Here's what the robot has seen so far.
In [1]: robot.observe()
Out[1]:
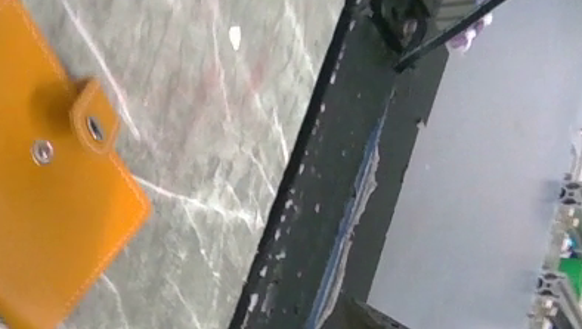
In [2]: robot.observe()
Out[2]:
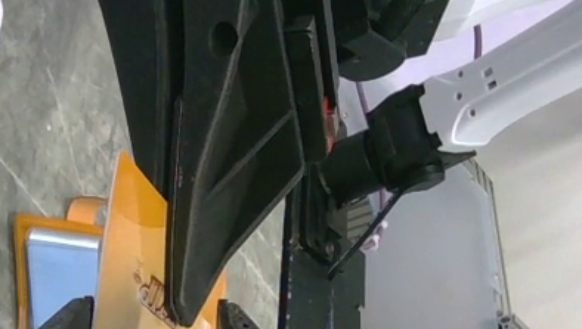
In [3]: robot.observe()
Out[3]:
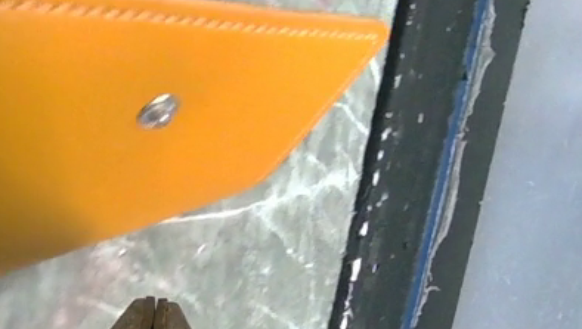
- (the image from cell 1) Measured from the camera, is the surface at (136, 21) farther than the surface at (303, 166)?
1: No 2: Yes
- 1
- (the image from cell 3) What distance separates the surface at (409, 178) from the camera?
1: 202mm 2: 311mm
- 2
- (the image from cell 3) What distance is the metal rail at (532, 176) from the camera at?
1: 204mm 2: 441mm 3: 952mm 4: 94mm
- 2
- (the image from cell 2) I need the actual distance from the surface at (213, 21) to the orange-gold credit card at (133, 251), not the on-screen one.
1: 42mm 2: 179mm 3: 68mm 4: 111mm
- 3
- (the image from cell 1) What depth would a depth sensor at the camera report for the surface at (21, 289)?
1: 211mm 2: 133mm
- 1
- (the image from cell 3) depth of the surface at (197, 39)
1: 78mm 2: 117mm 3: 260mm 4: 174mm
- 2
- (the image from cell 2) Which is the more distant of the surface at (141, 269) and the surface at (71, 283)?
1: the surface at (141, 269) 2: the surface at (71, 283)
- 2
